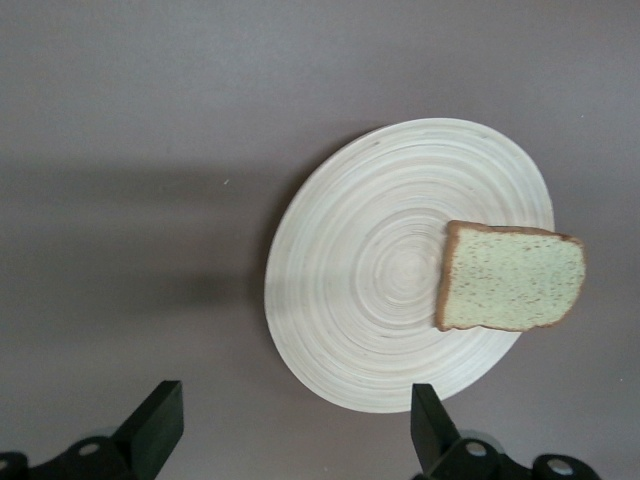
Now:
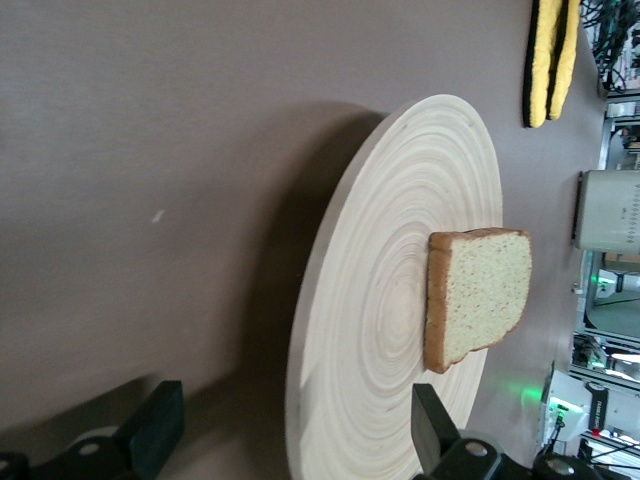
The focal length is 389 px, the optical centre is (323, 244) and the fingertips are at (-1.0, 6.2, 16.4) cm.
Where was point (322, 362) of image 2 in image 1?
[304, 274]
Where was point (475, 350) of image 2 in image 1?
[487, 327]
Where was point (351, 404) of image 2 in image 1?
[338, 313]
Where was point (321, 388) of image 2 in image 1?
[301, 289]
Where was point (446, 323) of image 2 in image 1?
[449, 293]
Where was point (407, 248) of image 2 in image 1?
[415, 226]
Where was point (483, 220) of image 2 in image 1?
[527, 219]
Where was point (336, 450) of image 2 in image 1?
[313, 331]
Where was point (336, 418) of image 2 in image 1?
[318, 314]
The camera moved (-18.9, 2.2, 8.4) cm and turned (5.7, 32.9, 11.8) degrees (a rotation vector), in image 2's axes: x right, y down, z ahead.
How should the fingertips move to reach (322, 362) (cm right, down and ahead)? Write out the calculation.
In image 1: (304, 274)
Lens distortion: small
Corrected for the turn = (304, 274) rotated by (-5.7, -32.9, -11.8) degrees = (57, 357)
Shift in x = 57 - 322 = -265 px
Pixels from centre = 57 - 323 = -266 px
Depth = (focal length × move right - pixels from centre × move ahead) / shift = (389 × (-18.9) - (-266) × 8.4) / (-265) = (-7352.1 - (-2234.4)) / (-265) = -5117.7 / (-265) = 19.3 cm
Right of the camera = (x - centre x) × depth / focal length = (322 - 323) × 19.3 / 389 = 0.0 cm
Down from the camera = (y - centre y) × depth / focal length = (362 - 244) × 19.3 / 389 = 5.9 cm
Offset = (right, down, depth) - fingertips = (0.0, 5.9, 19.3) - (-1.0, 6.2, 16.4) = (1.0, -0.3, 2.9) cm
Between the fingers? no
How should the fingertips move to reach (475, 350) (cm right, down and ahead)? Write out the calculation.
In image 1: (487, 327)
Lens distortion: small
Corrected for the turn = (487, 327) rotated by (-5.7, -32.9, -11.8) degrees = (273, 350)
Shift in x = 273 - 475 = -202 px
Pixels from centre = 273 - 323 = -50 px
Depth = (focal length × move right - pixels from centre × move ahead) / shift = (389 × (-18.9) - (-50) × 8.4) / (-202) = (-7352.1 - (-420)) / (-202) = -6932.1 / (-202) = 34.3 cm
Right of the camera = (x - centre x) × depth / focal length = (475 - 323) × 34.3 / 389 = 13.4 cm
Down from the camera = (y - centre y) × depth / focal length = (350 - 244) × 34.3 / 389 = 9.3 cm
Offset = (right, down, depth) - fingertips = (13.4, 9.3, 34.3) - (-1.0, 6.2, 16.4) = (14.4, 3.1, 17.9) cm
Between the fingers? no
